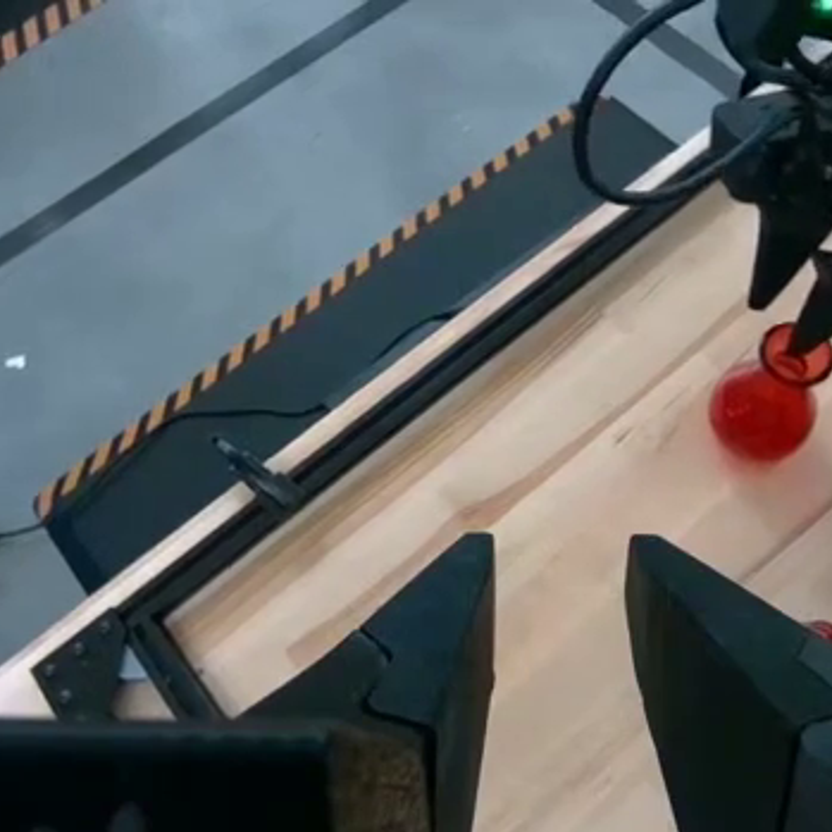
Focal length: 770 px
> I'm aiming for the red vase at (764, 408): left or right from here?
right
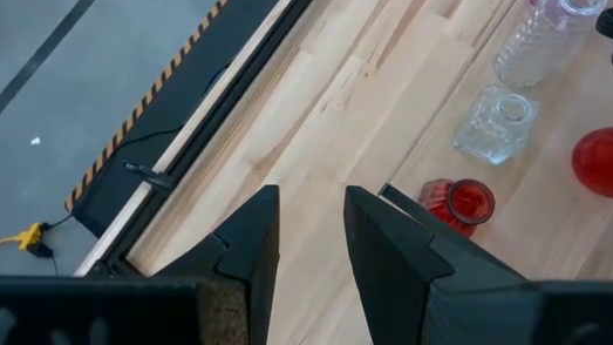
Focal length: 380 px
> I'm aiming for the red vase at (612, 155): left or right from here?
right
